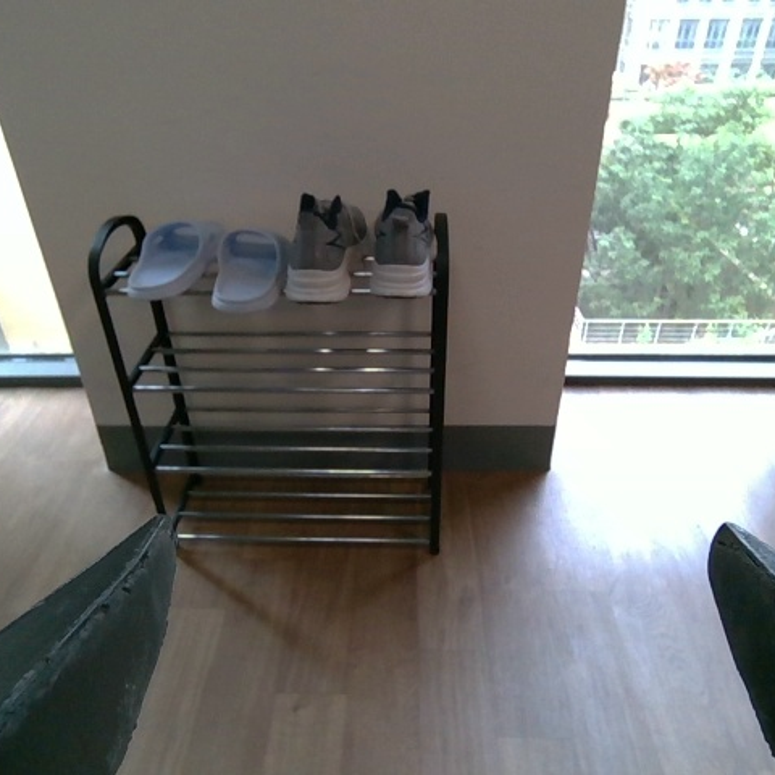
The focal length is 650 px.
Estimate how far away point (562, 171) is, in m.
0.980
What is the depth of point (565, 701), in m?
0.896
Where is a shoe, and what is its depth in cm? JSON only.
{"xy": [402, 267], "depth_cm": 85.7}
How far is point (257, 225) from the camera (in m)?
1.038
